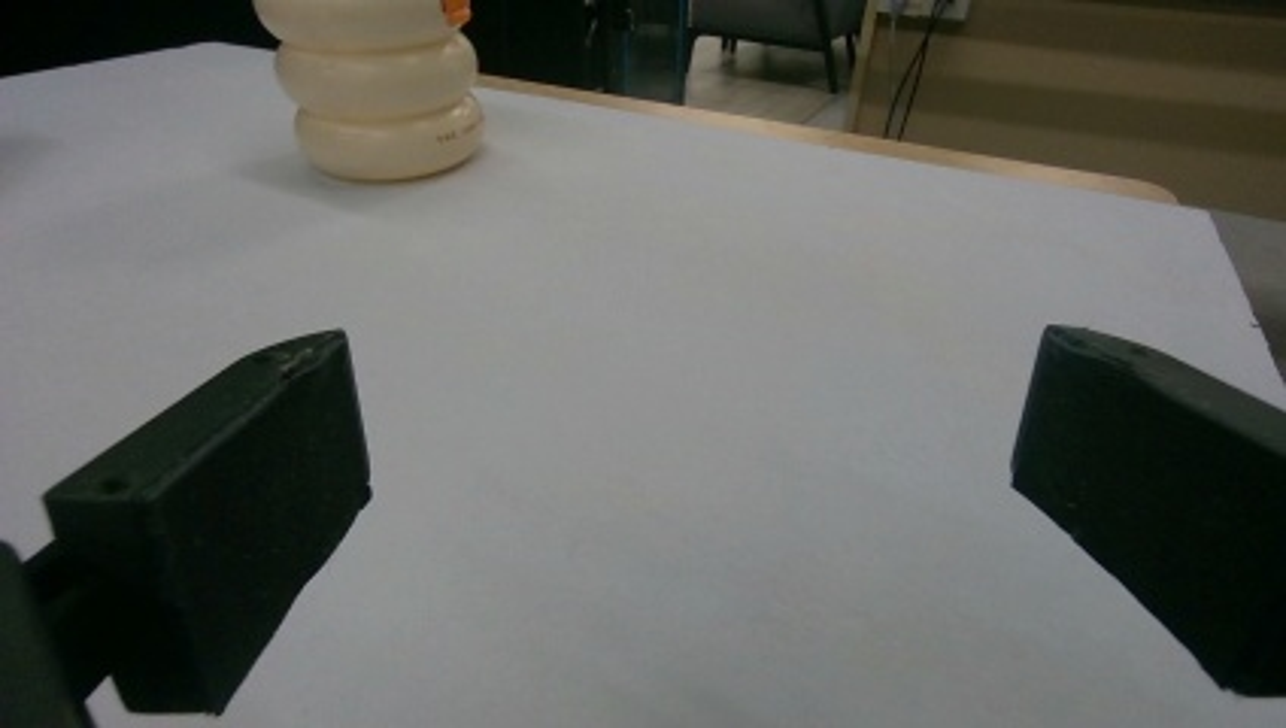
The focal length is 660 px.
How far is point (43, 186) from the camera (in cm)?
34.6
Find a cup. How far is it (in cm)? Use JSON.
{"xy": [380, 92], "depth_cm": 32.5}
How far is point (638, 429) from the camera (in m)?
0.202
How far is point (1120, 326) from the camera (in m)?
0.247
